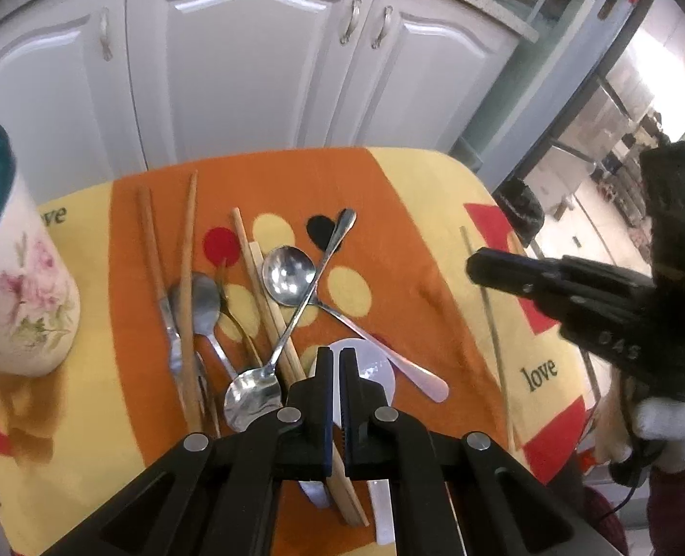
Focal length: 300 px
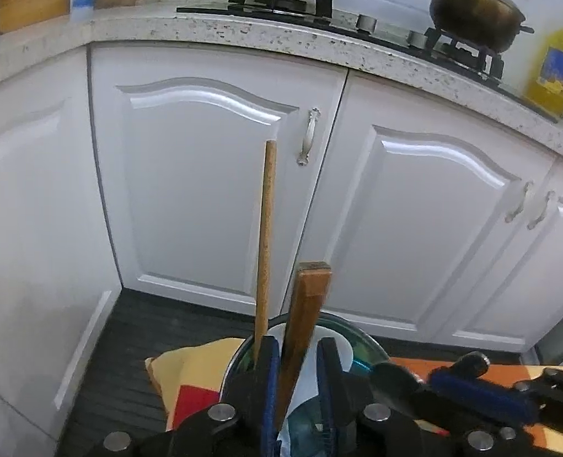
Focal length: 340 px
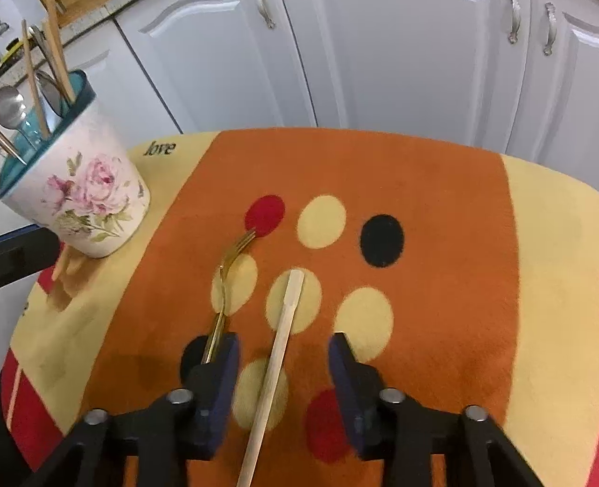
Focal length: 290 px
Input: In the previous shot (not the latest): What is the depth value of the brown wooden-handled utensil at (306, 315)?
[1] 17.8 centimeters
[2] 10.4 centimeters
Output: [2] 10.4 centimeters
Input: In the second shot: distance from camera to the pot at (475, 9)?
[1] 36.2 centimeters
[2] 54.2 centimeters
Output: [2] 54.2 centimeters
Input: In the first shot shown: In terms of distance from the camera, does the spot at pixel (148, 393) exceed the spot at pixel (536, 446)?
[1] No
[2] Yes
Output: [1] No
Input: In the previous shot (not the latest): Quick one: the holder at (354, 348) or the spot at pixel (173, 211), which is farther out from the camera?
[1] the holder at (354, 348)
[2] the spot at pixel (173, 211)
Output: [2] the spot at pixel (173, 211)
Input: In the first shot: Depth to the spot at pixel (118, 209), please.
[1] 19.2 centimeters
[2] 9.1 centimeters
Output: [1] 19.2 centimeters
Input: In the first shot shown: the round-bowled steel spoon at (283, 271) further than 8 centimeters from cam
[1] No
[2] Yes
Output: [2] Yes
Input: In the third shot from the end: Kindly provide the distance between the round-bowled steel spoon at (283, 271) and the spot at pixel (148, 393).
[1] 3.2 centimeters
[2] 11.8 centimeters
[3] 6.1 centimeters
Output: [2] 11.8 centimeters
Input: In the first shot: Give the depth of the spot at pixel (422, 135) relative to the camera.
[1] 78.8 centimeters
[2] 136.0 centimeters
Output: [1] 78.8 centimeters
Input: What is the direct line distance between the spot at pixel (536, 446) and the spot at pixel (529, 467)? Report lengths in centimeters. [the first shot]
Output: 2.1 centimeters
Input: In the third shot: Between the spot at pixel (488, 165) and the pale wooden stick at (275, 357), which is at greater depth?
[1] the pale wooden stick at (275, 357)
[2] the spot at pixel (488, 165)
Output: [2] the spot at pixel (488, 165)
